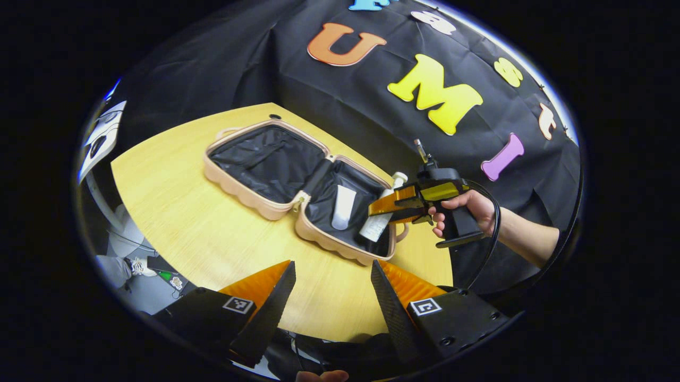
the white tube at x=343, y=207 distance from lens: 43 centimeters
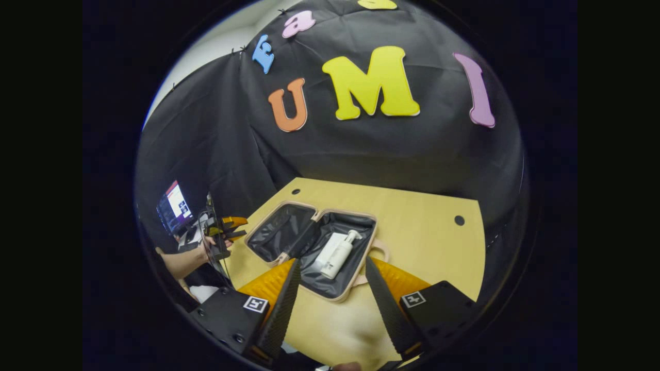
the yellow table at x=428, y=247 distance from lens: 45 centimeters
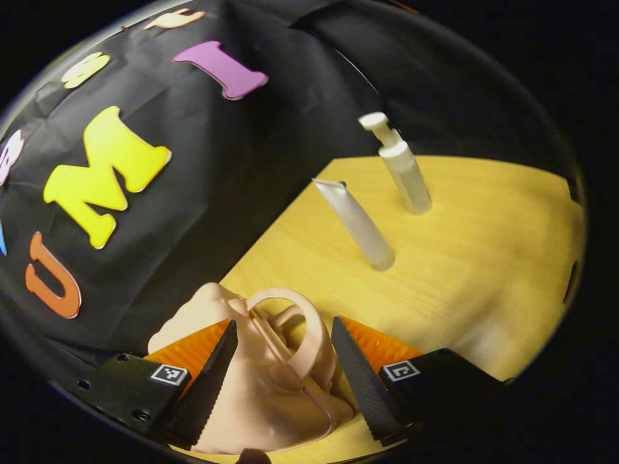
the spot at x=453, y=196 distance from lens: 29 centimeters
